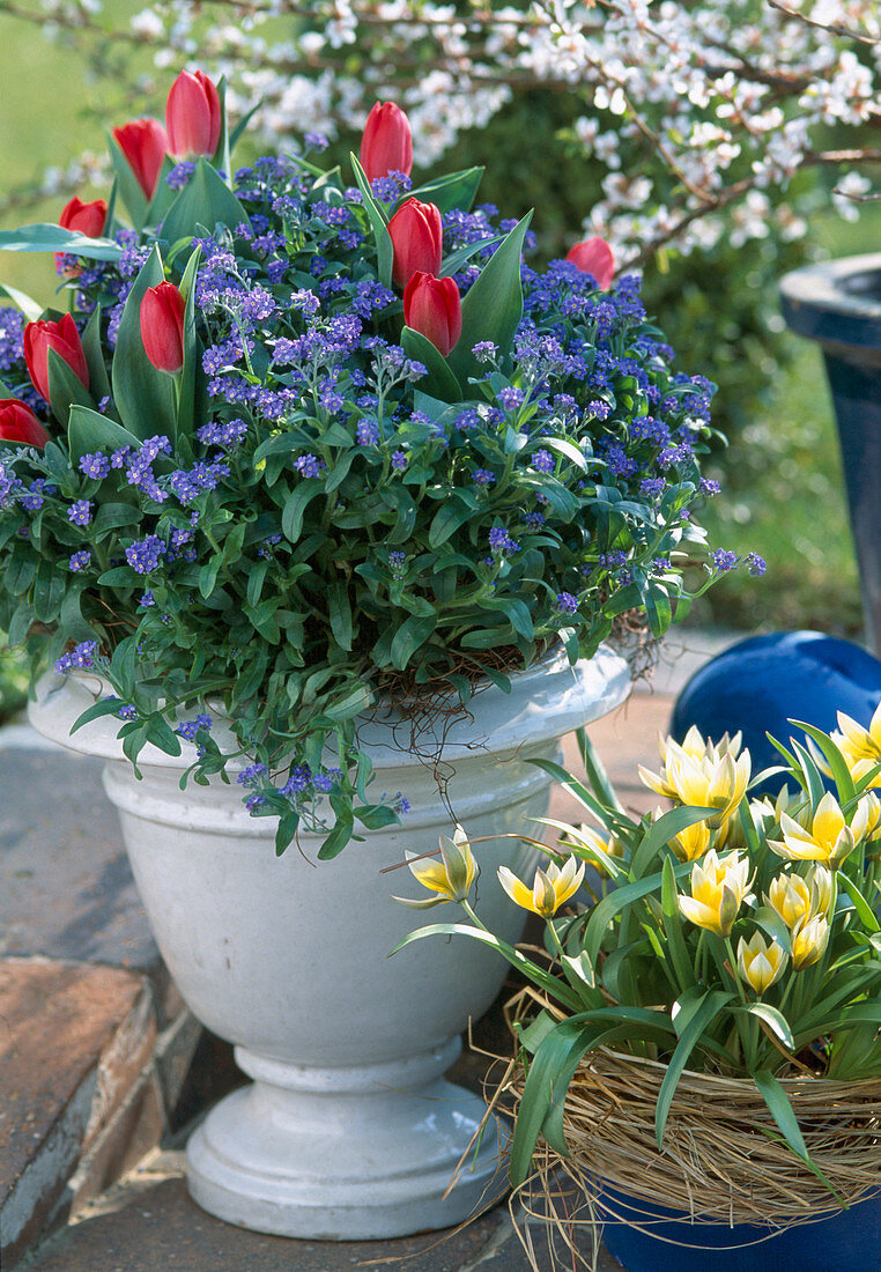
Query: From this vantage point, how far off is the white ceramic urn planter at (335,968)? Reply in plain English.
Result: In this image, the depth of the white ceramic urn planter at (335,968) is roughly 1215 millimeters.
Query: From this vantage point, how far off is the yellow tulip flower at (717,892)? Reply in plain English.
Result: In this image, the depth of the yellow tulip flower at (717,892) is roughly 1051 millimeters.
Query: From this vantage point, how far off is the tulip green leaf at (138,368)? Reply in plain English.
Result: In this image, the depth of the tulip green leaf at (138,368) is roughly 1128 millimeters.
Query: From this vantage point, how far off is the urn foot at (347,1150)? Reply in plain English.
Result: In this image, the depth of the urn foot at (347,1150) is roughly 1280 millimeters.
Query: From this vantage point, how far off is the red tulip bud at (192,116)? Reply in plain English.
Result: In this image, the depth of the red tulip bud at (192,116) is roughly 1265 millimeters.
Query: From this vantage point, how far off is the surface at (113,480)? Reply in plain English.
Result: In this image, the depth of the surface at (113,480) is roughly 1123 millimeters.
